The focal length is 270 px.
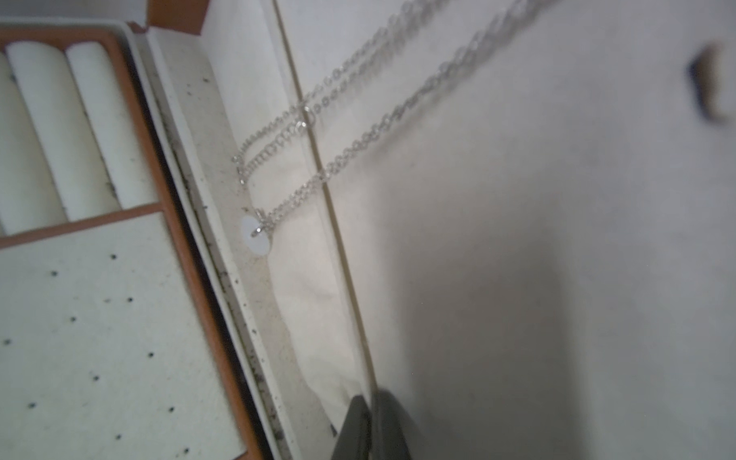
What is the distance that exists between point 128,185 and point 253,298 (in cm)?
5.9

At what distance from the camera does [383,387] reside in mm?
82

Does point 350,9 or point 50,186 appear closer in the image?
point 350,9

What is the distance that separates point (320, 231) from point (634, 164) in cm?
7.2

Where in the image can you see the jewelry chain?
(364,144)

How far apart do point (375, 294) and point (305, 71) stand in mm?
61

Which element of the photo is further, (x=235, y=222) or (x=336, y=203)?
(x=235, y=222)

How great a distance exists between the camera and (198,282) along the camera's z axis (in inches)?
4.19

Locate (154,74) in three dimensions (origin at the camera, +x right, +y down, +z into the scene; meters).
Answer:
(-0.089, -0.060, 0.116)

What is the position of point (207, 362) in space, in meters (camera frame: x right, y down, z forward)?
(-0.063, 0.049, 0.103)

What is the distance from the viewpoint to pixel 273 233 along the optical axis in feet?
0.352

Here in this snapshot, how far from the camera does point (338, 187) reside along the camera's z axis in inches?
3.11

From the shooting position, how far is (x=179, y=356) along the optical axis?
100mm

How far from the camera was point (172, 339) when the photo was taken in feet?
0.329

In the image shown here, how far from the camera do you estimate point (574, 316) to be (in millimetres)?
45

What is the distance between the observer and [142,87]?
114 millimetres

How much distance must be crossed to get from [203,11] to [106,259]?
0.306 ft

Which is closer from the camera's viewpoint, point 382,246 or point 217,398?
point 382,246
